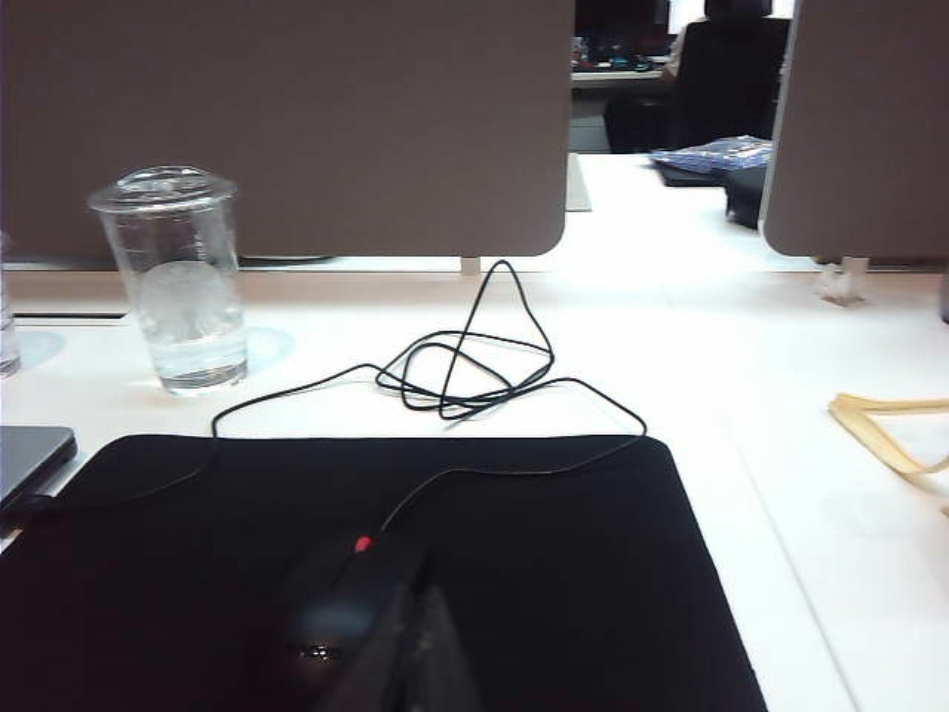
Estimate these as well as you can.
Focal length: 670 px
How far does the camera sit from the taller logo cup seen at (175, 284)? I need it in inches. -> about 18.0 in
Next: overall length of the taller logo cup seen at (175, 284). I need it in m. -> about 0.165 m
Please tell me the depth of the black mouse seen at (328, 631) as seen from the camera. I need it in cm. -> about 26.5 cm
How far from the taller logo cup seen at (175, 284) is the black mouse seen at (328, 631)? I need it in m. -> about 0.289 m
